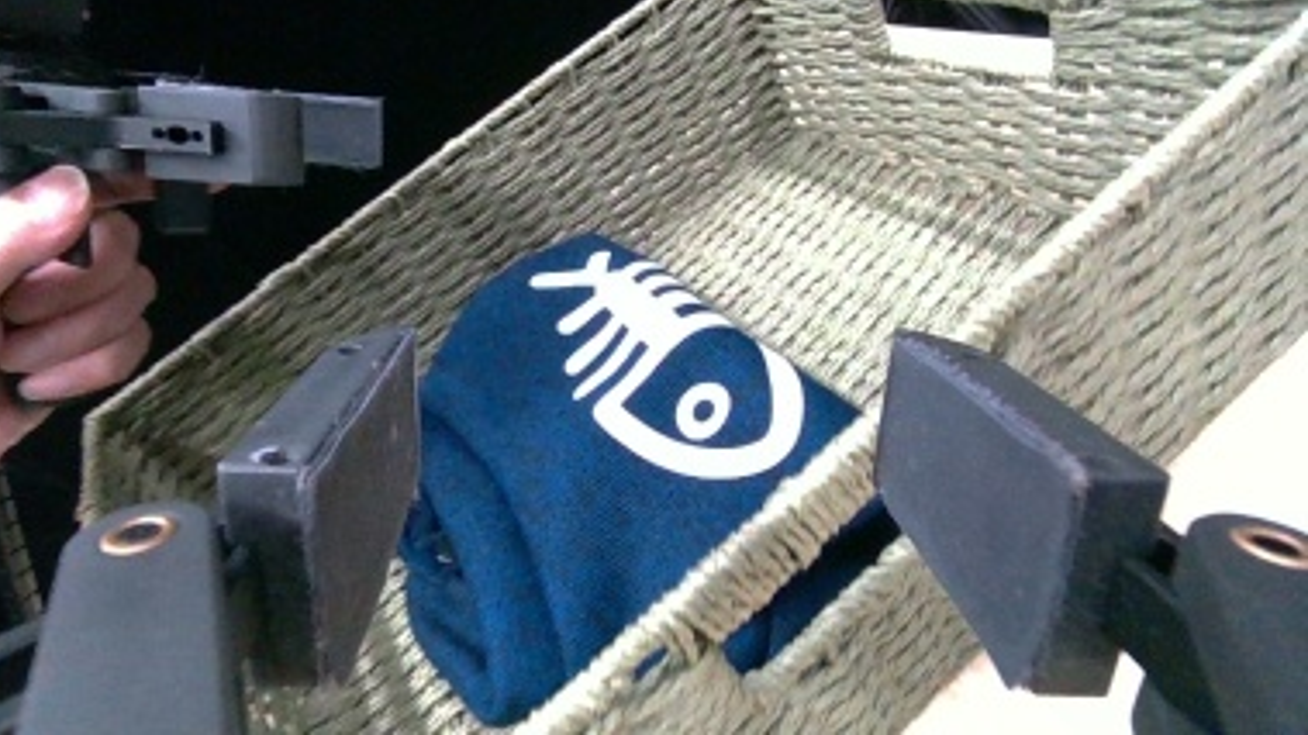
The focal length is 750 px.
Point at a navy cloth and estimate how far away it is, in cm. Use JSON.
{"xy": [605, 495], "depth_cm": 26.1}
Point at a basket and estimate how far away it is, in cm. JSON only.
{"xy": [674, 633], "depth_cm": 14.6}
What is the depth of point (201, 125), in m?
0.196
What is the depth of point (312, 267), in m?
0.339
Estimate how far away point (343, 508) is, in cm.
7.5
